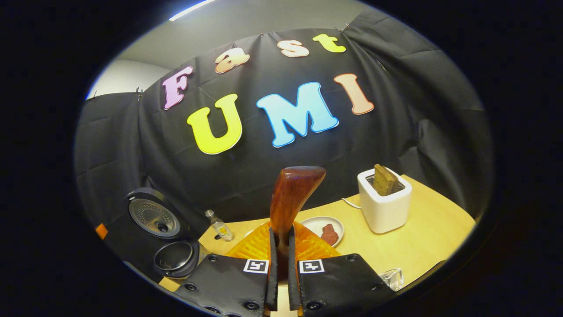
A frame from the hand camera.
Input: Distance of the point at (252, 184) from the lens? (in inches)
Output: 31 inches
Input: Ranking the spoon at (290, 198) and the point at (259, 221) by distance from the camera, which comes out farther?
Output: The point at (259, 221)
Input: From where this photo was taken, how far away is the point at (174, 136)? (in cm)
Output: 74 centimeters
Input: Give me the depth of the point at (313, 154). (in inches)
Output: 29 inches
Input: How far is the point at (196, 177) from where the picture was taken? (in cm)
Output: 77 centimeters
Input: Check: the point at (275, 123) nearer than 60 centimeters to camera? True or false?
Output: False
